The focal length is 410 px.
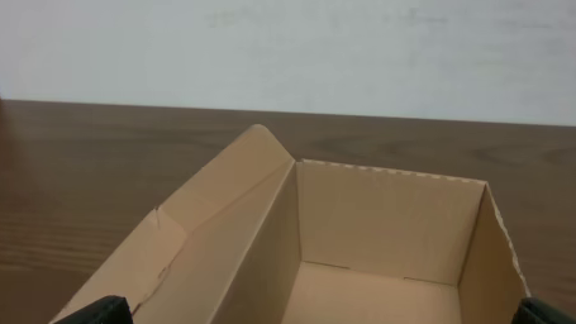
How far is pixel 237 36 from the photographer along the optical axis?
1.911 feet

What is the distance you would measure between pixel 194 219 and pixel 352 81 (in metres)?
0.341

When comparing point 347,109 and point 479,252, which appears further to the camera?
point 347,109

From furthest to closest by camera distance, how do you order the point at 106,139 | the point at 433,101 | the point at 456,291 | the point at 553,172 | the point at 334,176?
the point at 433,101 > the point at 106,139 > the point at 553,172 > the point at 456,291 > the point at 334,176

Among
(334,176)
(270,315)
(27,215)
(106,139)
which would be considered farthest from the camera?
(106,139)

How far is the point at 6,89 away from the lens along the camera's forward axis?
67.2cm

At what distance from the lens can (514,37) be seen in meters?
0.532

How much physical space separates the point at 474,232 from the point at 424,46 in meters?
0.349

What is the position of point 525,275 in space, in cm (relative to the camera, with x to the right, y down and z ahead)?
(19.7, 9.4, 32.2)

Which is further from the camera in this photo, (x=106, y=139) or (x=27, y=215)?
(x=106, y=139)

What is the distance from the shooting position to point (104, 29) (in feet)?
1.982

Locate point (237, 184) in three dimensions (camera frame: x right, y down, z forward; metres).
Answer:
(-0.040, 0.018, 0.338)

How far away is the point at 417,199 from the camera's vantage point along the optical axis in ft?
0.919

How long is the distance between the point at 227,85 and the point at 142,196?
0.248 metres

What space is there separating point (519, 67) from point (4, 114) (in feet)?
2.414

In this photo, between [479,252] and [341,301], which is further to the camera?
[341,301]

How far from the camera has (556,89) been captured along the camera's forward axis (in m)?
0.556

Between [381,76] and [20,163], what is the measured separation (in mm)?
467

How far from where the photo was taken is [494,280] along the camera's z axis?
224 mm

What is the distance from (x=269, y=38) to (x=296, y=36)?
0.128 feet

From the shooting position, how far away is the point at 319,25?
22.05 inches

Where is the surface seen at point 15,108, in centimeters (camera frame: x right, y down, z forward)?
(-40.4, -8.0, 64.2)

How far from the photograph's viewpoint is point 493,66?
1.816 ft
